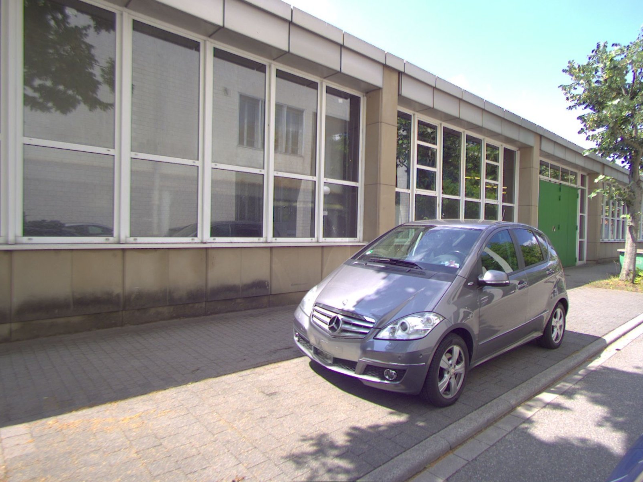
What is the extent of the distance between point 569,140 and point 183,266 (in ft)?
49.2

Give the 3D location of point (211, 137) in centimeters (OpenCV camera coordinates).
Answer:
(-174, -158, 638)

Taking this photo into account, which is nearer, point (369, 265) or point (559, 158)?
point (369, 265)

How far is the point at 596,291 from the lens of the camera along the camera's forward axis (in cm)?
967

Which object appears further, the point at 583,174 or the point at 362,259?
the point at 583,174

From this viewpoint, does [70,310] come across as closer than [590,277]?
Yes

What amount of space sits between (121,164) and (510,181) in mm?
12691

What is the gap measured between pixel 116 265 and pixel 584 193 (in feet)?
67.1

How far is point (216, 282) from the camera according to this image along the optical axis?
6.35 meters

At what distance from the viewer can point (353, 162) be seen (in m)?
8.76

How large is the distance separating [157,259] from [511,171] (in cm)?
1161

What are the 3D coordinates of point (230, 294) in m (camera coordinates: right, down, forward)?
(-1.46, 0.83, 6.49)

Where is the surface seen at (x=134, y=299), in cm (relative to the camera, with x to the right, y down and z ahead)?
(-256, 76, 557)

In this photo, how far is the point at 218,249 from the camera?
6347 mm

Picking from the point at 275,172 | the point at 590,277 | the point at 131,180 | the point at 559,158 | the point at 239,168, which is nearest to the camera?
the point at 131,180

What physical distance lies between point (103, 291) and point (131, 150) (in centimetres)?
187

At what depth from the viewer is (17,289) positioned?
4763mm

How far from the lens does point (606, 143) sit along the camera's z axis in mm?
12149

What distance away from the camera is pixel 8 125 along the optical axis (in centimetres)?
476

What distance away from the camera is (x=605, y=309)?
7492mm

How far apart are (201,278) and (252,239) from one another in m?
1.12

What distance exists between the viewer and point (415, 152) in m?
11.9

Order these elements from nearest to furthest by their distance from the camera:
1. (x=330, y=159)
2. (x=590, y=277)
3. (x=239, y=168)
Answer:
(x=239, y=168) → (x=330, y=159) → (x=590, y=277)
